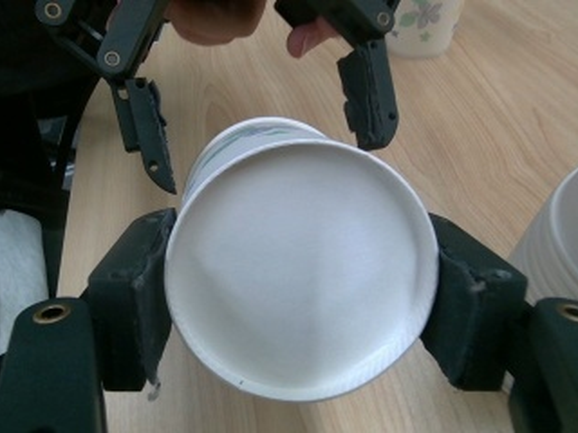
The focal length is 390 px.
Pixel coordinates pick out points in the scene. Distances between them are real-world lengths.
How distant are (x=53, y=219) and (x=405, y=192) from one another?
36.8 cm

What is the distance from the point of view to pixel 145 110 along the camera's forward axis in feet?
0.449

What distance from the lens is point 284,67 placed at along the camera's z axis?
1.189ft

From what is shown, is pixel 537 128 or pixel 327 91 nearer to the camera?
pixel 537 128

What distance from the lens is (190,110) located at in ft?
1.119

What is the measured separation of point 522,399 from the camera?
0.073m

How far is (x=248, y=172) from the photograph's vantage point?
0.076 metres

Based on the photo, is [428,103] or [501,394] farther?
[428,103]

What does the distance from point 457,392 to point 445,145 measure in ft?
0.539

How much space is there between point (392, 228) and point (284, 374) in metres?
0.038

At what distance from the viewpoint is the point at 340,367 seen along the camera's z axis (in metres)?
0.085

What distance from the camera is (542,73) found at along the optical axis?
316 mm

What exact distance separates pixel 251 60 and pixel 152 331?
34.6 cm

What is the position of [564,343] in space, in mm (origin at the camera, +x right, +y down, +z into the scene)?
(42, 20, 64)

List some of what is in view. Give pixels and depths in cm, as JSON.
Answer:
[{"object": "cup", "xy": [293, 278], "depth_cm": 8.2}]

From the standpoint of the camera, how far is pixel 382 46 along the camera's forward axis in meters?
0.155

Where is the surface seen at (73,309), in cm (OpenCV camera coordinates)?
(-3.8, 1.6, 6.6)
